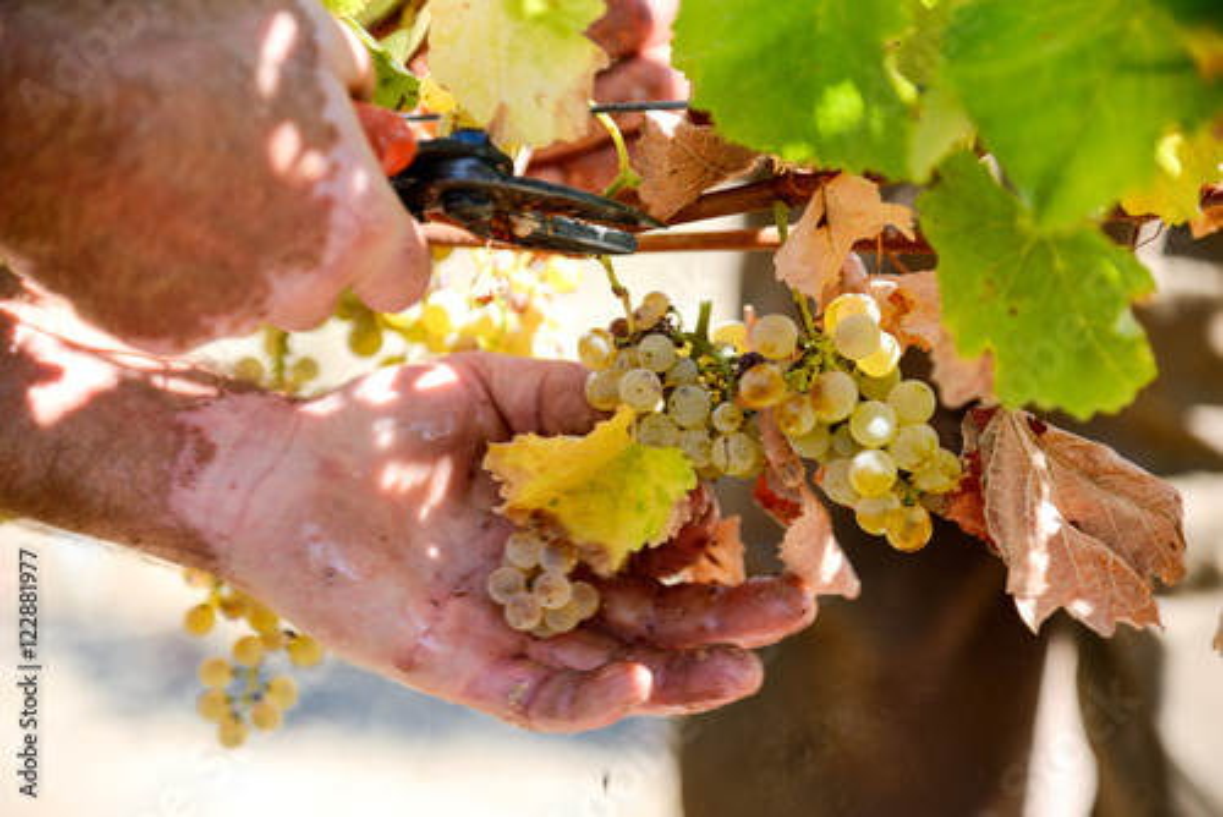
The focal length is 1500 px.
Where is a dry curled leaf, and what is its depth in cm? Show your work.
Pixel: (1075, 522)
Edge pixels: (967, 417), (1158, 610)
Size in pixels = √((1158 − 967)² + (610 − 417)²) = 272 px
Real size ≈ 9.3 cm
Depth = focal length × real size ÷ size in pixels = 1500 × 9.3 ÷ 272 = 51.3 cm
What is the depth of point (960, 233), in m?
0.418
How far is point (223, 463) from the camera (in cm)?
69.3
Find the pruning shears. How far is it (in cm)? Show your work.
Pixel: (495, 192)
Edge pixels: (365, 130), (634, 245)
Size in pixels = √((634 − 365)² + (245 − 130)²) = 293 px
Real size ≈ 9.3 cm
Depth = focal length × real size ÷ size in pixels = 1500 × 9.3 ÷ 293 = 47.6 cm
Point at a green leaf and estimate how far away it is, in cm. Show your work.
Pixel: (1035, 297)
Edge pixels: (935, 187), (1131, 399)
Size in pixels = √((1131 − 935)² + (399 − 187)²) = 289 px
Real size ≈ 7.9 cm
Depth = focal length × real size ÷ size in pixels = 1500 × 7.9 ÷ 289 = 41.0 cm
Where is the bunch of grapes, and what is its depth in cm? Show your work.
Pixel: (803, 404)
Edge pixels: (583, 336), (955, 463)
Size in pixels = √((955 − 583)² + (463 − 336)²) = 393 px
Real size ≈ 13.7 cm
Depth = focal length × real size ÷ size in pixels = 1500 × 13.7 ÷ 393 = 52.3 cm
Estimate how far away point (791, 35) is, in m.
0.437
